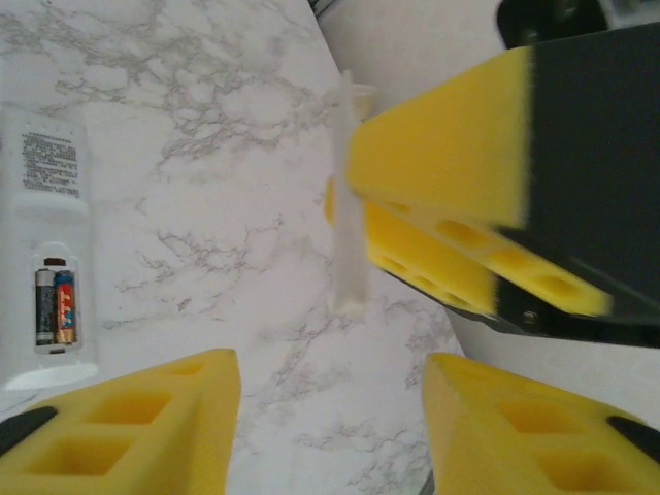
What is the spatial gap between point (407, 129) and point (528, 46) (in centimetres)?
2.5

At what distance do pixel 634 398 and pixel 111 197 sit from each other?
72.1cm

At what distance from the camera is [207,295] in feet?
1.14

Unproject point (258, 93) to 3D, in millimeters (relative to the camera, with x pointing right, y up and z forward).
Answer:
(-85, 184, 486)

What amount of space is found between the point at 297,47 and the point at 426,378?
0.59 metres

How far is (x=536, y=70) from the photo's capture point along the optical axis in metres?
0.07

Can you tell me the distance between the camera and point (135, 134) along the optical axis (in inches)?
13.58

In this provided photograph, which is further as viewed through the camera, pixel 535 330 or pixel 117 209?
pixel 117 209

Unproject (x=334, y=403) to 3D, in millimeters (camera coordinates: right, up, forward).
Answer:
(6, -163, 414)

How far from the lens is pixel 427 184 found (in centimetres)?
7.6

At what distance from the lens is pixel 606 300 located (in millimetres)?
73

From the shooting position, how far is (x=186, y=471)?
2.55 inches

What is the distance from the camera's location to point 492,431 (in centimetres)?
6.1

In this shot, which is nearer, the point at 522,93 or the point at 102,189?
the point at 522,93

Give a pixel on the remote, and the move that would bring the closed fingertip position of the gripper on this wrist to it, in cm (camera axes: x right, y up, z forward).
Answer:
[46,237], offset (-17.8, 3.5, 15.6)

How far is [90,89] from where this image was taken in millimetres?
327

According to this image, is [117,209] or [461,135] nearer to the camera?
[461,135]

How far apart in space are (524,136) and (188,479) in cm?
8.0
